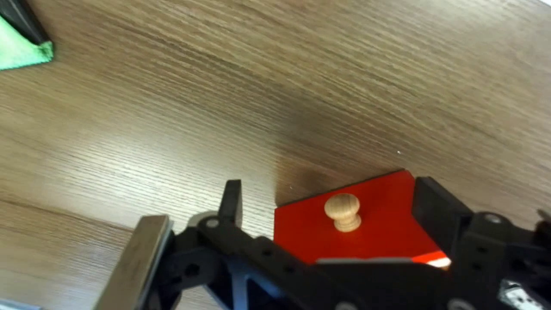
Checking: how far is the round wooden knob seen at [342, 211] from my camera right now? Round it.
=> approximately 0.21 meters
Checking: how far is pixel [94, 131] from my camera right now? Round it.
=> approximately 0.25 meters
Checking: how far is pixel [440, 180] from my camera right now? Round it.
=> approximately 0.26 meters
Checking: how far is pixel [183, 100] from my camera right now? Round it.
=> approximately 0.23 meters
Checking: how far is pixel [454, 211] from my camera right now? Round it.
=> approximately 0.13 meters
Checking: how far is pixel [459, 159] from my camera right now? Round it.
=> approximately 0.25 meters
